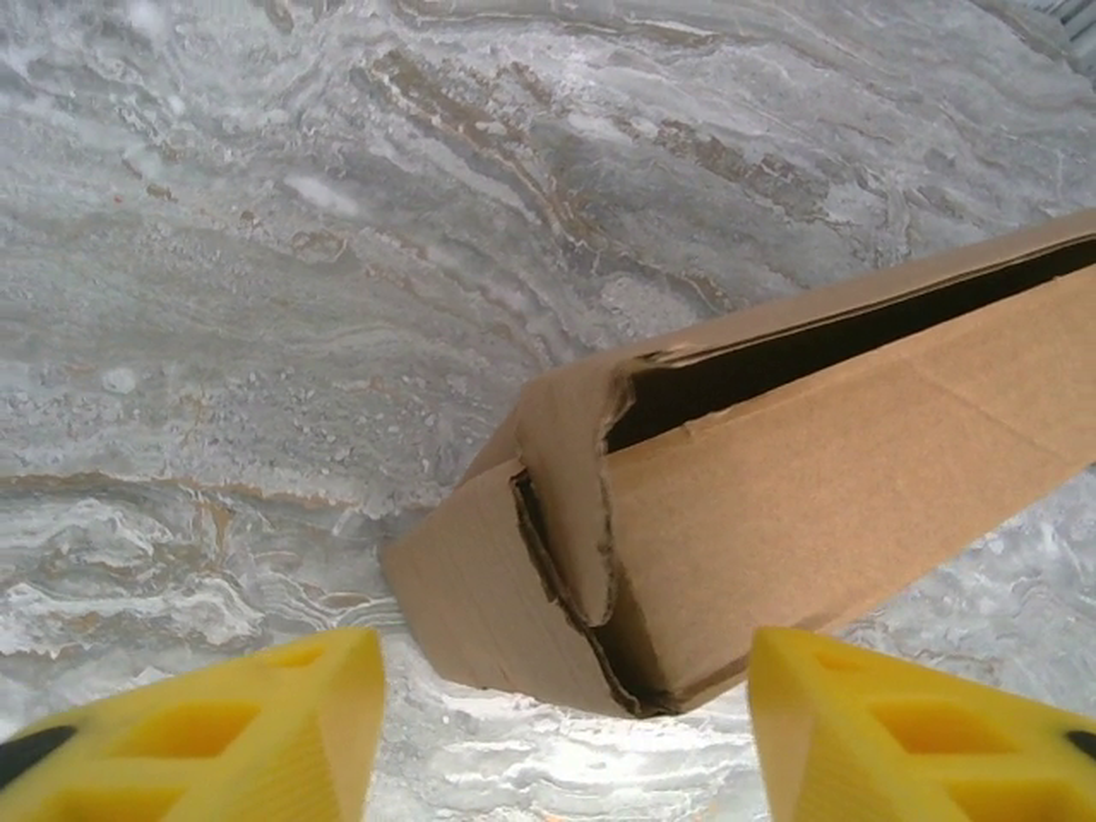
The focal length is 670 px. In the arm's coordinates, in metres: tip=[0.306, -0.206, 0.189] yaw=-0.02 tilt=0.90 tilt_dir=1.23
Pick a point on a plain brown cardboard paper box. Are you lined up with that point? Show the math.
Plain brown cardboard paper box: pixel (771, 463)
Where the gripper would land if it went straight down: (391, 680)
Error right in the image ≈ 0.045 m
Error up in the image ≈ 0.037 m
Image right, in the arm's axes = (cos(yaw), sin(yaw)) = (cos(-0.02), sin(-0.02)) = (1.000, -0.020)
Image up, in the arm's axes = (-sin(yaw), cos(yaw)) = (0.020, 1.000)
Move = error right · image right + error up · image up = 0.045 · (1.000, -0.020) + 0.037 · (0.020, 1.000) = (0.046, 0.036) m
Goal = tip + move = (0.306, -0.206) + (0.046, 0.036) = (0.352, -0.170) m
Distance to move = √(0.046² + 0.036²) = 0.058 m
Lined up (within 0.02 m)? 0.058 ≥ 0.02, so no
